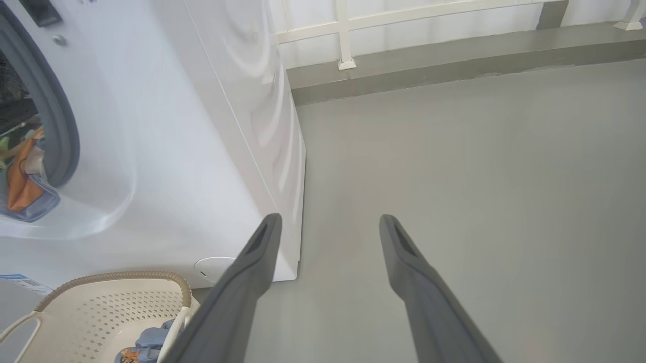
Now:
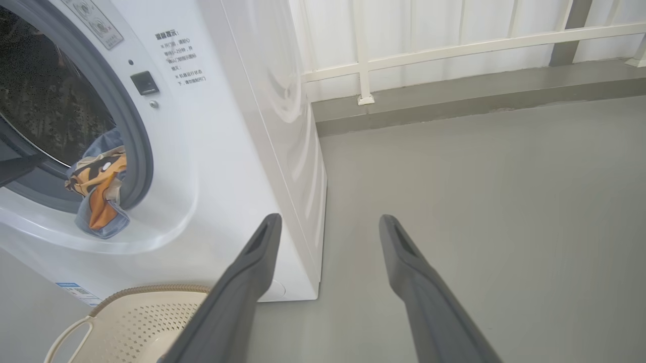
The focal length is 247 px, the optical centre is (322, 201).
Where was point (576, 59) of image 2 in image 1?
[564, 23]
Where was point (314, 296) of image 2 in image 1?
[292, 276]
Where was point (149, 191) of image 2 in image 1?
[80, 162]
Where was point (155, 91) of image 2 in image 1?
[57, 20]
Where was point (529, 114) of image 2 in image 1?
[517, 79]
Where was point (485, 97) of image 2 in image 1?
[472, 61]
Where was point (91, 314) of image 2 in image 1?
[37, 309]
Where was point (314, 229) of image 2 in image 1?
[291, 204]
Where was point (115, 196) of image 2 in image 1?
[38, 170]
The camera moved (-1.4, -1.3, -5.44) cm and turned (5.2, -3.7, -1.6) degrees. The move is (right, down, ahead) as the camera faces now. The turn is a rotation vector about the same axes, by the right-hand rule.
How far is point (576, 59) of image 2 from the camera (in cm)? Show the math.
Same point in image 1: (564, 23)
Lens distortion: too large to triangulate
Depth by eye ~ 103.2 cm
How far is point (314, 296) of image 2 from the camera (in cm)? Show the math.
Same point in image 1: (292, 276)
Lens distortion: small
Corrected for the turn = (292, 276) rotated by (-5.2, 3.7, 1.6) degrees = (305, 300)
Disparity in x = 305 - 314 = -9 px, too small to triangulate
Depth by eye ~ 49.9 cm
